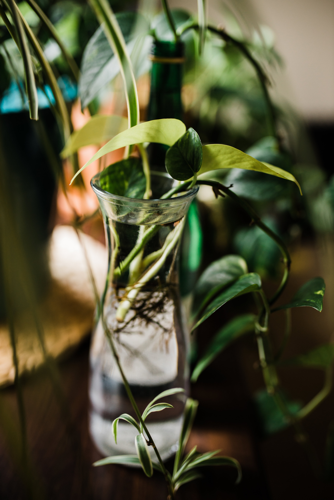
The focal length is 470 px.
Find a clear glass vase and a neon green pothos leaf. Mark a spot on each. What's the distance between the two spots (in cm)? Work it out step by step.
Clear glass vase: at (141, 318), depth: about 34.2 cm
Neon green pothos leaf: at (143, 135), depth: about 27.2 cm
Difference in the image plane: about 11.7 cm
Depth difference = 34.2 - 27.2 = 7.0 cm
Straight-line distance = sqrt(difference in the image plane^2 + depth difference^2) = sqrt(11.7^2 + 7.0^2) = 13.6 cm
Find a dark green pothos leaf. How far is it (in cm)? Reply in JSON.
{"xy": [105, 57], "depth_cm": 35.9}
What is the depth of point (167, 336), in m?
0.36
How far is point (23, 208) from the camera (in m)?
0.50
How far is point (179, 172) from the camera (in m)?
0.29
